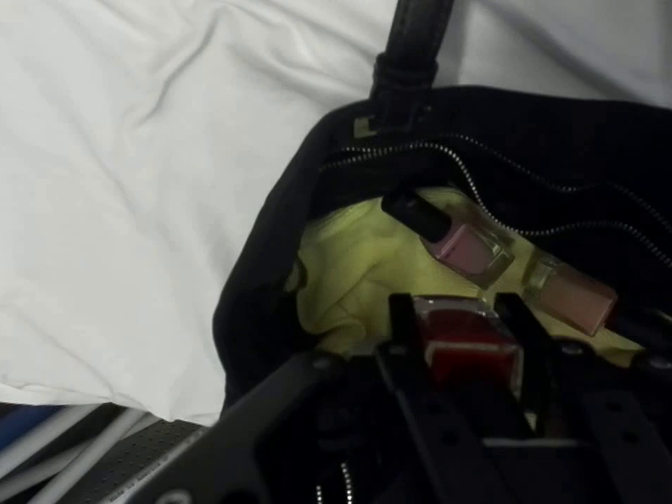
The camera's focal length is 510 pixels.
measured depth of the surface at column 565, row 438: 10.0 centimeters
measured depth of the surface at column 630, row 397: 9.7 centimeters
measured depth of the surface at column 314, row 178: 18.3 centimeters
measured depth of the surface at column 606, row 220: 21.2 centimeters
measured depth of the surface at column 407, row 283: 32.5 centimeters
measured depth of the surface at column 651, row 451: 8.2 centimeters
